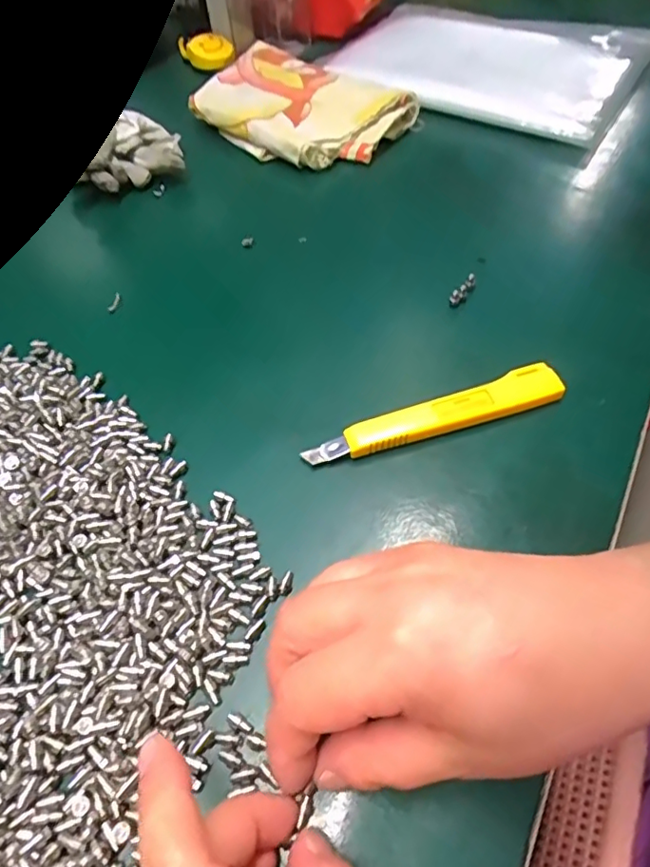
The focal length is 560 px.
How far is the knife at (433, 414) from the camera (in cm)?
28.0
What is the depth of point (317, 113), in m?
0.440
